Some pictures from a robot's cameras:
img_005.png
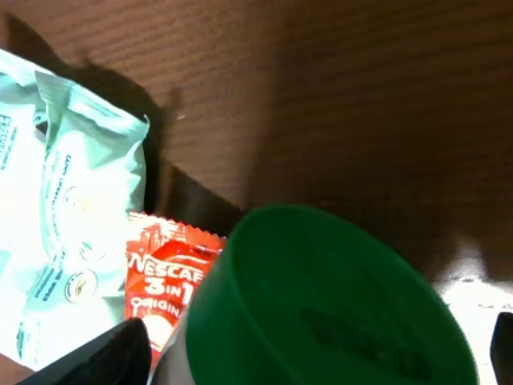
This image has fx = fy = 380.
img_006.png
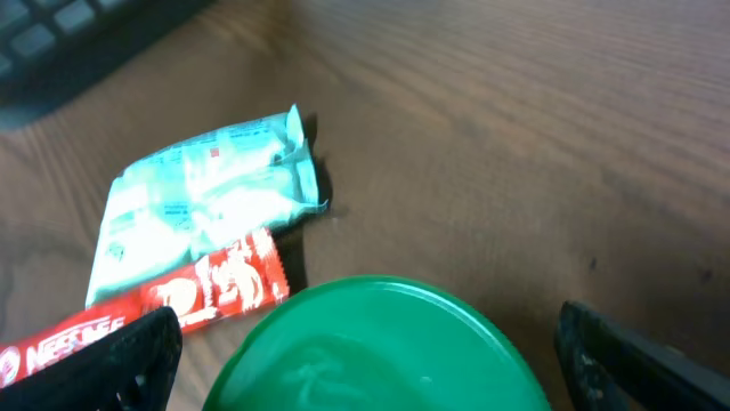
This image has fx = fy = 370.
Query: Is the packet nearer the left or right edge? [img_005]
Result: Left.
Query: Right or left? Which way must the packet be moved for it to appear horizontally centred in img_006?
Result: Right.
